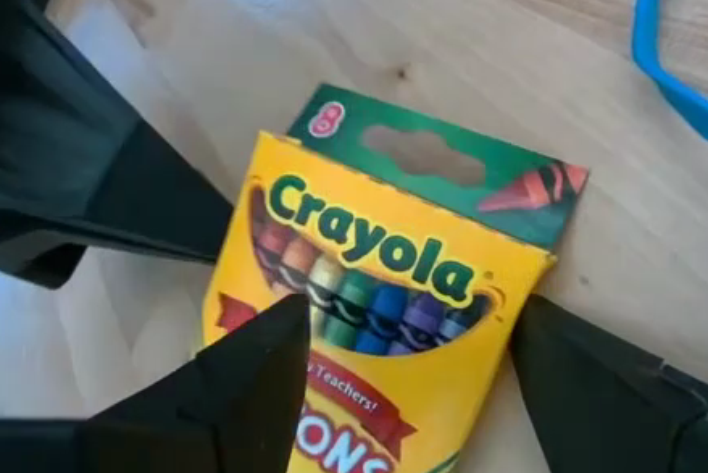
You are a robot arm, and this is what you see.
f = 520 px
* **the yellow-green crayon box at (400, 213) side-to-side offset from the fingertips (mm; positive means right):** -3
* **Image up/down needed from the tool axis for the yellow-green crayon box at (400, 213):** up
